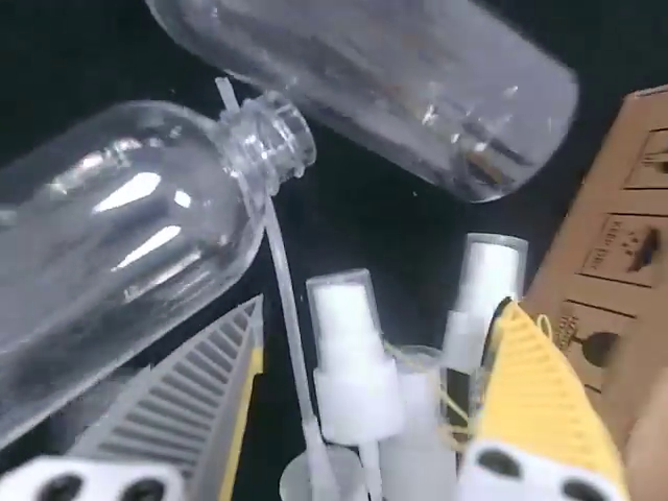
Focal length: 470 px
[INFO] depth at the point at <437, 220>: 152 mm
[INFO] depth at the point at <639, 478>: 119 mm
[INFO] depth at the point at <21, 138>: 112 mm
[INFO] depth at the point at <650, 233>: 138 mm
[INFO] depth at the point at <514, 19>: 160 mm
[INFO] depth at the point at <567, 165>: 170 mm
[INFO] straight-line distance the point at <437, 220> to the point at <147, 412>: 103 mm
